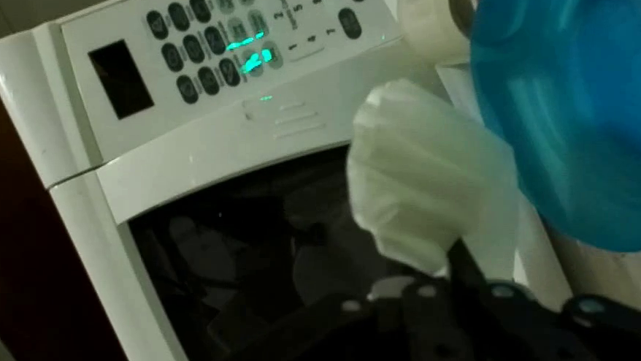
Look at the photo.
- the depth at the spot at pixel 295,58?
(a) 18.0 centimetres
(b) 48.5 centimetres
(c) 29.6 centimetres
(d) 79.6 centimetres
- (c) 29.6 centimetres
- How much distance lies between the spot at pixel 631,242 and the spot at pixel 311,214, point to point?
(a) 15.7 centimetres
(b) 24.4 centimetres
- (a) 15.7 centimetres
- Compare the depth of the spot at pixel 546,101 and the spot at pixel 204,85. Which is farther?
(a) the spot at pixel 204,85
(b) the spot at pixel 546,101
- (a) the spot at pixel 204,85
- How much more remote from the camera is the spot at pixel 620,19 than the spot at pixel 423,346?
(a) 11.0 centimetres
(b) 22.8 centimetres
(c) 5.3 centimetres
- (a) 11.0 centimetres
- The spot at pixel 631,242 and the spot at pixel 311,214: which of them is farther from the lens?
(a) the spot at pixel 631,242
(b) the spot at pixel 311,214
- (b) the spot at pixel 311,214
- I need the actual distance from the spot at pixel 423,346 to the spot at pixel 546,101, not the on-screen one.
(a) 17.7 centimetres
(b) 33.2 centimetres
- (a) 17.7 centimetres
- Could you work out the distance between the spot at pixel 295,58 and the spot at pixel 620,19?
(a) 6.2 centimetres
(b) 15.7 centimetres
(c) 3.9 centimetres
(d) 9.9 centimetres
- (b) 15.7 centimetres
